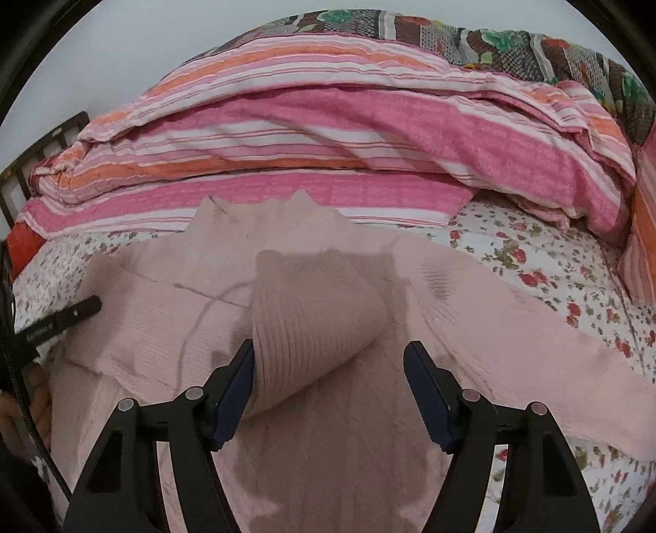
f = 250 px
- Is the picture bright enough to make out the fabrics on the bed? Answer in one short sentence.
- Yes, the bed is lit well enough to see the fabrics and their patterns clearly.
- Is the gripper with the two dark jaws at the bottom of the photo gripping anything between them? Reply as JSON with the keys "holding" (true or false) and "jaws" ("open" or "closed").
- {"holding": false, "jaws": "open"}
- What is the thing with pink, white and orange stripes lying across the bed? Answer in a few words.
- A folded striped blanket or bedcover
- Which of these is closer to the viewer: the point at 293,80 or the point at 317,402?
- the point at 317,402
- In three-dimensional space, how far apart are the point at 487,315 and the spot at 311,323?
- around 141 mm
